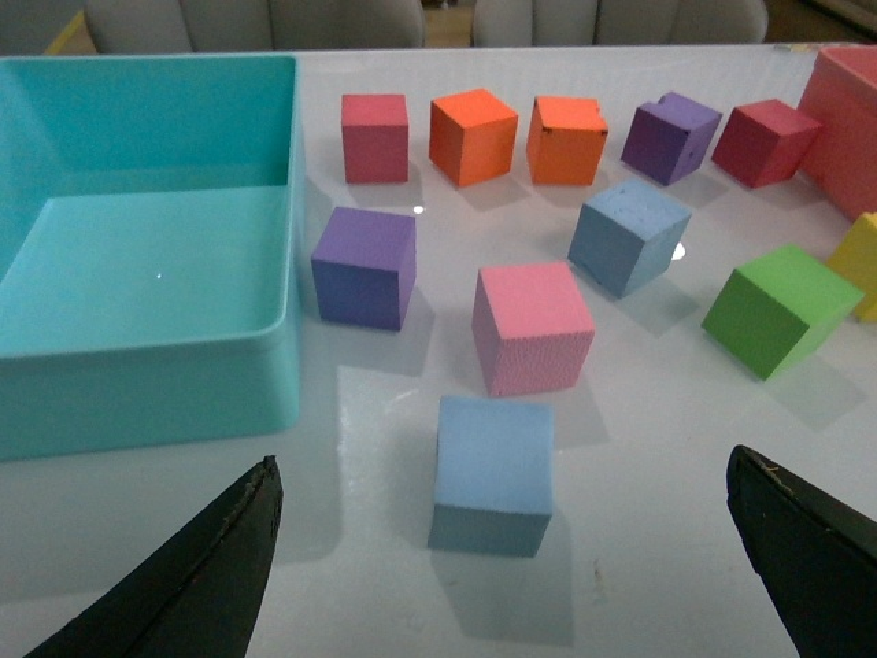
how far to strafe and how far to raise or lower to aim at the blue block at (495, 499)
Give it in metres. Number only. Positive means right and down.

0.018, 0.120

Current distance from fingertips to the pink block at (530, 315) in metres? Number only.

0.230

Straight-line distance, gripper fingertips to the turquoise bin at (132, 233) in metres? Number only.

0.450

How much left-right adjustment before the fingers are lined up with the purple cube at (363, 259) in metres? Number only. Count right as positive.

-0.056

